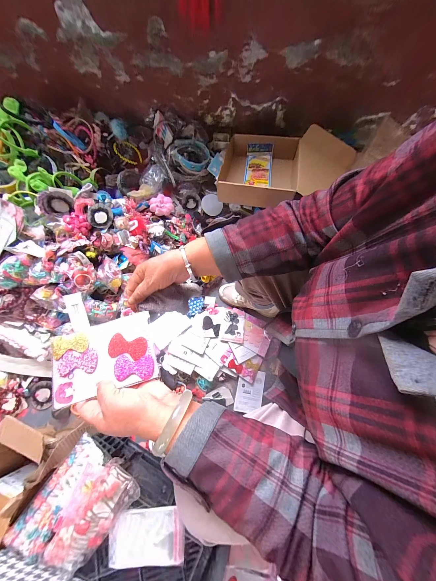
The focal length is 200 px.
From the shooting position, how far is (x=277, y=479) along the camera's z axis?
0.701 feet

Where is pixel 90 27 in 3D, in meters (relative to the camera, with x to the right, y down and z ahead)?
(-0.512, -1.056, 0.818)

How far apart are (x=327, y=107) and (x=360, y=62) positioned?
8.08 inches

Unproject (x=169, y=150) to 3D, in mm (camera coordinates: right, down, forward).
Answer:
(-215, -624, 907)

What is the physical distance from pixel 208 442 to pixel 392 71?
1.435 m

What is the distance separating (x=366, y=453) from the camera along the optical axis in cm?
18.0

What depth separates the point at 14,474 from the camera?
1.939 ft

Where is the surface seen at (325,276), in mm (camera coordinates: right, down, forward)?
(131, -17, 249)

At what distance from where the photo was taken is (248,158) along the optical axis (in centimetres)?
89.4

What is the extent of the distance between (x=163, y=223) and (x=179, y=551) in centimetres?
97.3

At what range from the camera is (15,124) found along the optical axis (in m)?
0.762

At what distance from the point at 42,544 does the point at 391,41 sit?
1817 millimetres

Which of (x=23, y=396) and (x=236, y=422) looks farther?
(x=23, y=396)

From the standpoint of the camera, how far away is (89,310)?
2.404ft

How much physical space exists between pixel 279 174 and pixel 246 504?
3.415 feet

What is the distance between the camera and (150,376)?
0.282 meters

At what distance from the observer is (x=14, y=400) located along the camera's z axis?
70.7cm

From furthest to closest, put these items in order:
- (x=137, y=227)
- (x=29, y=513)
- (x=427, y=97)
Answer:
(x=427, y=97)
(x=137, y=227)
(x=29, y=513)

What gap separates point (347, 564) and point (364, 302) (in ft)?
0.714

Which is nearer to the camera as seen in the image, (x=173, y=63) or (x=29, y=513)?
(x=29, y=513)

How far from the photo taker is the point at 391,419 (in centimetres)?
15.9

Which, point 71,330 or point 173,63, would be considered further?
point 173,63

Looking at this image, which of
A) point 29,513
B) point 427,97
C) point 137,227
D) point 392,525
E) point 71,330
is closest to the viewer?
point 392,525
